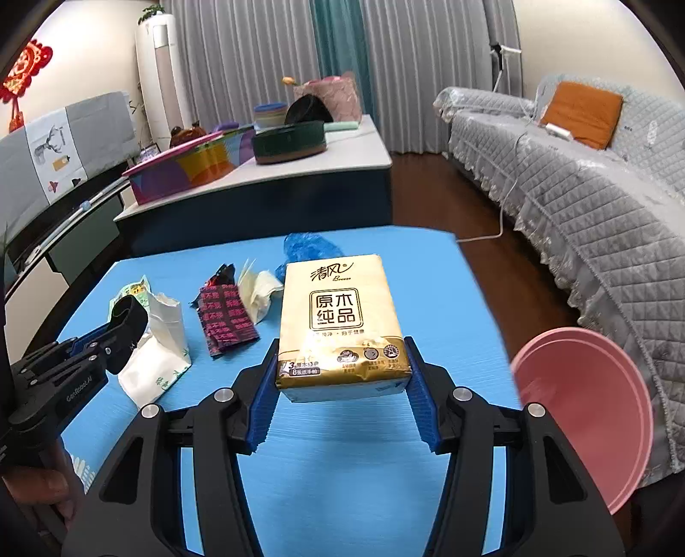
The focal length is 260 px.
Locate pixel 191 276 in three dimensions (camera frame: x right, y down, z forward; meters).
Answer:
(-0.234, -0.007, 0.360)

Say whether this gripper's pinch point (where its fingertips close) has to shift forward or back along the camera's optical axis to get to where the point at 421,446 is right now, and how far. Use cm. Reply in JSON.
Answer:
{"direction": "forward", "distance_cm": 2.8}

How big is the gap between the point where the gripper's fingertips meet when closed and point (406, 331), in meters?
0.128

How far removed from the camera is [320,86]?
2.297 ft

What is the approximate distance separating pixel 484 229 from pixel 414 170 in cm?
86.7

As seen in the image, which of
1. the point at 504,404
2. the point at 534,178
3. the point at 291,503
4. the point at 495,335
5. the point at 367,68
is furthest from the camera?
the point at 367,68

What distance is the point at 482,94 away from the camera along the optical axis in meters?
1.191

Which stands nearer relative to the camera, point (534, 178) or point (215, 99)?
point (534, 178)

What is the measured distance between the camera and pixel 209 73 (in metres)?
1.511

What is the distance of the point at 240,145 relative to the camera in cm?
47.5

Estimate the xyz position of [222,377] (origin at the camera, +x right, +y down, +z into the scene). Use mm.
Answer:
(-115, 92, 222)

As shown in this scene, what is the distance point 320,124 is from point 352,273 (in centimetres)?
40.9

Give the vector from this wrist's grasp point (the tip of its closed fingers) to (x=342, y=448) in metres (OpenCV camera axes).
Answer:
(-0.001, 0.086, 0.036)

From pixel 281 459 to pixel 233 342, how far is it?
0.120 meters

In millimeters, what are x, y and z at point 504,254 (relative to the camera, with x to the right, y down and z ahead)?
(588, -97, 822)

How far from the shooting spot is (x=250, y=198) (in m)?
0.379

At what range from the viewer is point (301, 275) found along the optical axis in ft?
0.439

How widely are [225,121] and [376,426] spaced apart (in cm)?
246.1

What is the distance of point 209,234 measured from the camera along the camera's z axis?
0.422m

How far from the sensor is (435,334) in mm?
234

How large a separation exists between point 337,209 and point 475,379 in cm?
29.9

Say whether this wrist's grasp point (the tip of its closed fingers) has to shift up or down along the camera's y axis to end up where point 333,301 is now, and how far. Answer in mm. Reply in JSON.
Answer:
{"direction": "up", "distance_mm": 27}

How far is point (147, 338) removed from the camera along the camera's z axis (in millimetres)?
255

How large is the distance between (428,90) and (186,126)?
1.927m

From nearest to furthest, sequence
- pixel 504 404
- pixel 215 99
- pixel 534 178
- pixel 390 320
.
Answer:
pixel 390 320 → pixel 504 404 → pixel 534 178 → pixel 215 99

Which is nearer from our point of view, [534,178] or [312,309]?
[312,309]

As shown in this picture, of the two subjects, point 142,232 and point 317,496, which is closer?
point 317,496
